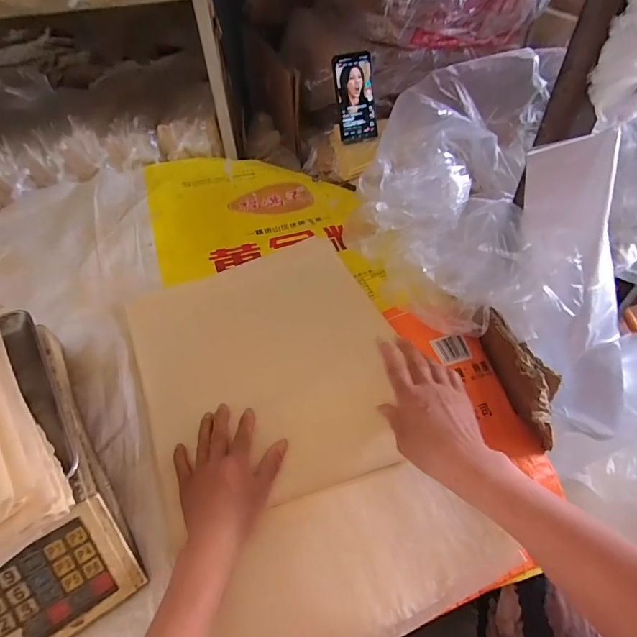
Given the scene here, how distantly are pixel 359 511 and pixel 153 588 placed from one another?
0.207 m

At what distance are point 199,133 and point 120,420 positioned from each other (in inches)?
24.21

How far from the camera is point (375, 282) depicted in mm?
619

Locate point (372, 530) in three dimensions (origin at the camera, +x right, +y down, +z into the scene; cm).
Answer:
(5.4, 21.3, 41.0)

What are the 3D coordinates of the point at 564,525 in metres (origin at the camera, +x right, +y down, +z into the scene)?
(0.180, 0.152, 0.300)

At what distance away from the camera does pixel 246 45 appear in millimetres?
1122

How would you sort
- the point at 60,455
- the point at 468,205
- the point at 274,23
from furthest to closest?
the point at 274,23 > the point at 468,205 > the point at 60,455

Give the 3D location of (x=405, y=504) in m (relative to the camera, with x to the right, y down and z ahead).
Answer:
(0.090, 0.193, 0.424)

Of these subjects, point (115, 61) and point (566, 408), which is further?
point (115, 61)

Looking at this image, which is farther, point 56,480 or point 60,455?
point 60,455

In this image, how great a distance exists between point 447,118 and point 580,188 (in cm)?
33.0

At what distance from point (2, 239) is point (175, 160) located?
13.80 inches

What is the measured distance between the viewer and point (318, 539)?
16.07 inches

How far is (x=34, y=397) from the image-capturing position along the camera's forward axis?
0.410 m

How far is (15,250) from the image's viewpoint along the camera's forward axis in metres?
0.692

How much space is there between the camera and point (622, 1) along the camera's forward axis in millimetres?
323

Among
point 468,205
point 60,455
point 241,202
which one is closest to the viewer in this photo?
point 60,455

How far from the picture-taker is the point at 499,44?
2.993 feet

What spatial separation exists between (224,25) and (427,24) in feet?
1.941

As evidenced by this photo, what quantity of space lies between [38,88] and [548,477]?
1348 mm

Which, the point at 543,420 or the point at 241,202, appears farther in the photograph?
the point at 241,202

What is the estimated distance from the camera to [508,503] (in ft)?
1.051

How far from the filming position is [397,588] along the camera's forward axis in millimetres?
384
